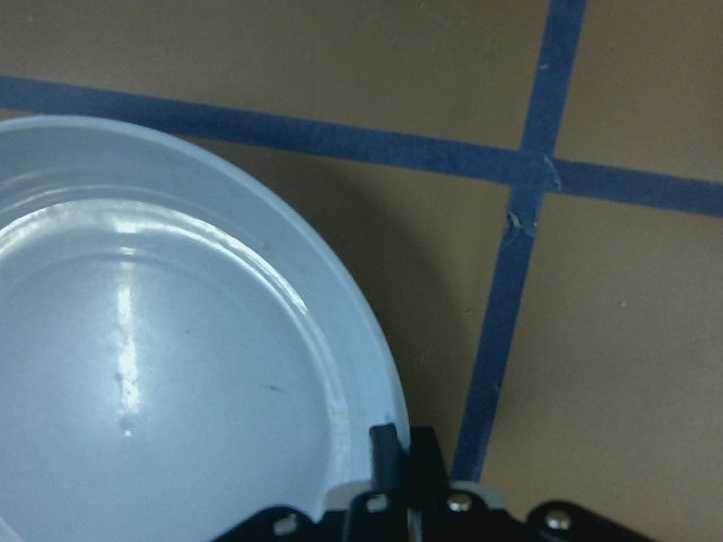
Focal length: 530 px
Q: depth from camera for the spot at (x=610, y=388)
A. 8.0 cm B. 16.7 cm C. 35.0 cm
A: B.
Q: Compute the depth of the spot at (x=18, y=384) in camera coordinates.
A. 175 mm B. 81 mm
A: A.
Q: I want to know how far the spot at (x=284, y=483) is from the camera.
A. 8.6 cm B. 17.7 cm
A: B.
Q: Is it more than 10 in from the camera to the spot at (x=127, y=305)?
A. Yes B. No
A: B.
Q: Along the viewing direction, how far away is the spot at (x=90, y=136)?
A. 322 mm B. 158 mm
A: B.
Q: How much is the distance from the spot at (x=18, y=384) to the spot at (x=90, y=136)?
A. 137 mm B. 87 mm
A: B.
